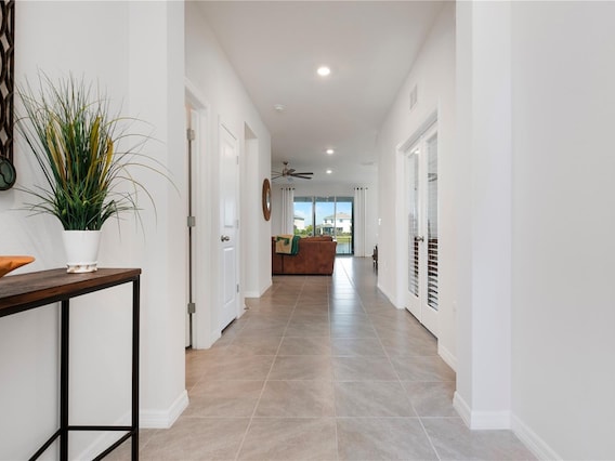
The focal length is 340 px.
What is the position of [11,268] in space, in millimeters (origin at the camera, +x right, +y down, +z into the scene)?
(-683, 89, 809)

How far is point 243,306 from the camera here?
404cm

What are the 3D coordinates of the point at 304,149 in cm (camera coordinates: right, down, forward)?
(-5, -177, 742)

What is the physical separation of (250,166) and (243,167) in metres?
0.74

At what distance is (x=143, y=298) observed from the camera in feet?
5.66

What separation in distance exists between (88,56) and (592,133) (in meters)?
2.01

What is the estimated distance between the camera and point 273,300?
4767mm

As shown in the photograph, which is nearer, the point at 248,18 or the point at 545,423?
the point at 545,423

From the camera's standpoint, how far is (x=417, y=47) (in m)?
3.19

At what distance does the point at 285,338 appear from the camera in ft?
10.2

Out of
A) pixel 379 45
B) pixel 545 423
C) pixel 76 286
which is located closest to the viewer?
pixel 76 286

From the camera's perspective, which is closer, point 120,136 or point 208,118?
point 120,136

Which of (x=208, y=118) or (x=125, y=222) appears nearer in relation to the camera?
(x=125, y=222)

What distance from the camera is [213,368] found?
2.46 meters

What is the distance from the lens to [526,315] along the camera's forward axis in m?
1.54

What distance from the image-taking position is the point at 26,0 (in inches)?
46.8

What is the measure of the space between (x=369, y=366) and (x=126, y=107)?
2.22 m

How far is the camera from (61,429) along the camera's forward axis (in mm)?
1304

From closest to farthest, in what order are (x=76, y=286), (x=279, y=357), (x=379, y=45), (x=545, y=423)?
(x=76, y=286) < (x=545, y=423) < (x=279, y=357) < (x=379, y=45)

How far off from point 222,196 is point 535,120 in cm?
263

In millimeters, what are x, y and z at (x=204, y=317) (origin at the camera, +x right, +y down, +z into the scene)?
(-861, 730, 2860)

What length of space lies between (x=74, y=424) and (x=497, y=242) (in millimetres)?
2053

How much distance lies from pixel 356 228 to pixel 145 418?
11.0 meters
